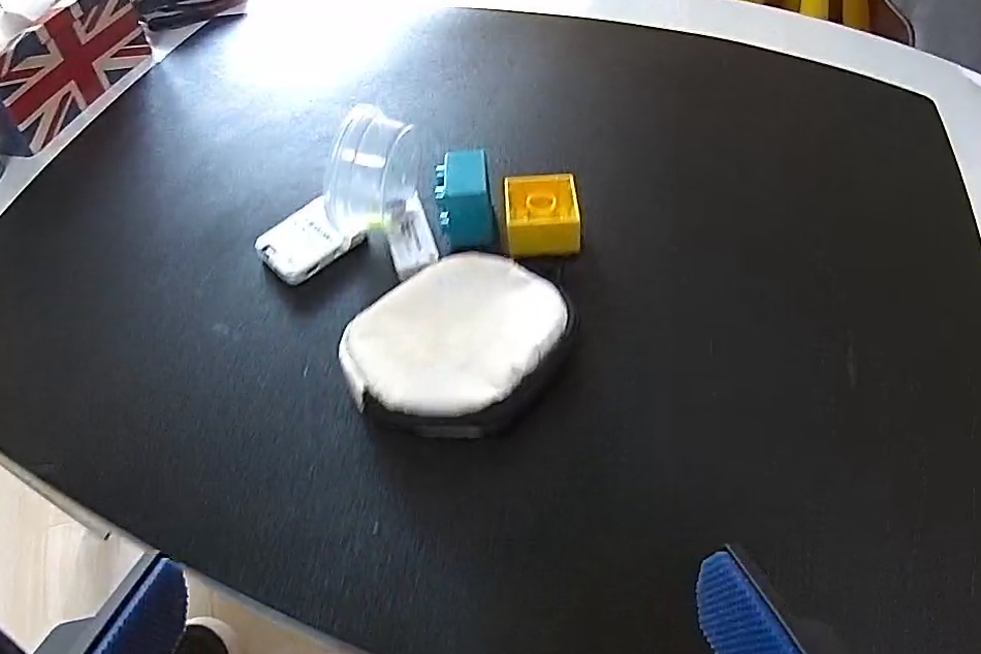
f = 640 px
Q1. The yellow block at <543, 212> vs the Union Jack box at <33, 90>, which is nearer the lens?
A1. The yellow block

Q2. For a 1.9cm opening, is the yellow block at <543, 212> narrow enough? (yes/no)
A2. No

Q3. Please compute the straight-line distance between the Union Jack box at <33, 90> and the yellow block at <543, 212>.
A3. 44.6cm

